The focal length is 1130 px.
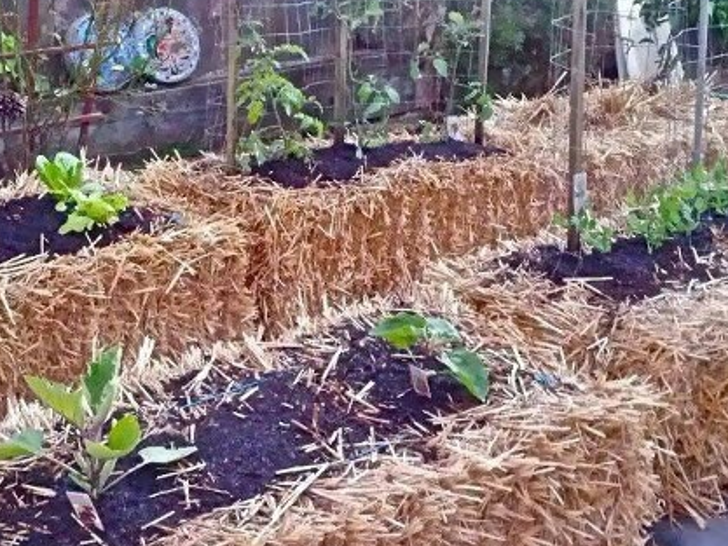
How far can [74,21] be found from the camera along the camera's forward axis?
189 inches

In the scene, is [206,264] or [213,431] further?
[206,264]

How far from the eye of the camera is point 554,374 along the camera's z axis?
2.38 m

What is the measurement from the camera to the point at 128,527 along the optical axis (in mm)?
1845

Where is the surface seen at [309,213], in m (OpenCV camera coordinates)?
(-0.18, -0.19, 3.66)

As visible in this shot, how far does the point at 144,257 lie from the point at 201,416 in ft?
3.37

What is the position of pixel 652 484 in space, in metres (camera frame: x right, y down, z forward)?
(0.60, 0.44, 2.36)

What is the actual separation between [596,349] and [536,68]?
3606 mm

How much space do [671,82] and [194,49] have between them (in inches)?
87.8

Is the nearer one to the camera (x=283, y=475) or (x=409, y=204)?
(x=283, y=475)

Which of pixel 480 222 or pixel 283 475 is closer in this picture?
pixel 283 475

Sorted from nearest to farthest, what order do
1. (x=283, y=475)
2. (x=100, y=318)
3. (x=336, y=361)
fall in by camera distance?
(x=283, y=475) → (x=336, y=361) → (x=100, y=318)

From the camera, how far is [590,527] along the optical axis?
7.44ft

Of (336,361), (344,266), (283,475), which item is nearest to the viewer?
(283,475)

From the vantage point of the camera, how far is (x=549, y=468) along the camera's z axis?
2105mm

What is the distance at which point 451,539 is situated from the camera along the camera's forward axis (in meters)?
2.02

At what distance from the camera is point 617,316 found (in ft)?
8.67

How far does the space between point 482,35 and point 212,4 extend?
152 cm

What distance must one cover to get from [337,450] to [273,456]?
0.12m

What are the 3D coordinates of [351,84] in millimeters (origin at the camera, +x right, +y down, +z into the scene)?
(-57, -872, 5182)

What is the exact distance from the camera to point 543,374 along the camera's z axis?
2359 mm

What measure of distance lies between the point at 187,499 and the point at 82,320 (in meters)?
1.23

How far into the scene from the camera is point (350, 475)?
198 centimetres
